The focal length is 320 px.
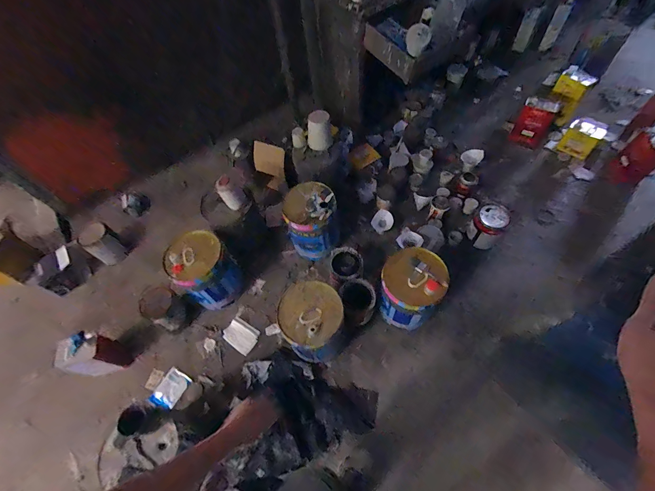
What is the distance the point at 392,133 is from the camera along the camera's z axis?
2114 mm

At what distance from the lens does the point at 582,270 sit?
1.889 m

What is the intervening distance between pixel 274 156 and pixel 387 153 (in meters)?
0.725

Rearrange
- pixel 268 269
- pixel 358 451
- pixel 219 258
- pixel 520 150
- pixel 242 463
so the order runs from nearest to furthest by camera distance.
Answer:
pixel 242 463 → pixel 358 451 → pixel 219 258 → pixel 268 269 → pixel 520 150

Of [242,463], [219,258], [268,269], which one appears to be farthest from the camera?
[268,269]

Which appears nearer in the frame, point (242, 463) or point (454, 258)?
point (242, 463)

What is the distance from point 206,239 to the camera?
141.8 cm

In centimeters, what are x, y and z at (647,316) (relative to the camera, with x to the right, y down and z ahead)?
(32.4, 7.2, 32.0)

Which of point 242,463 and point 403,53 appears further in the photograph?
point 403,53

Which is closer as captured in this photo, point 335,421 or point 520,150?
point 335,421

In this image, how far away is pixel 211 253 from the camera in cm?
145.0

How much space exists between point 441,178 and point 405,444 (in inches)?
57.16

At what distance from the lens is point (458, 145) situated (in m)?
2.348

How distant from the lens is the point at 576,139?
1.933m

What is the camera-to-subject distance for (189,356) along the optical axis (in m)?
1.510

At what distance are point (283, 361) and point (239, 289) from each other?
1.453 feet

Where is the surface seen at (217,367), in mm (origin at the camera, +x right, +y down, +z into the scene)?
(-515, 571, 1487)

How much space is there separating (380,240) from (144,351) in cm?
131.9

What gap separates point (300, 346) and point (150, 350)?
0.841 meters

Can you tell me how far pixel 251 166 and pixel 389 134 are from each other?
93.9cm

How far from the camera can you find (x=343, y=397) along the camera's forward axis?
133.5 cm

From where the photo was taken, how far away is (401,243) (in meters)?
1.592

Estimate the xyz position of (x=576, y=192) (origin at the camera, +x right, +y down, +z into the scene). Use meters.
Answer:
(1.475, -0.312, 1.865)
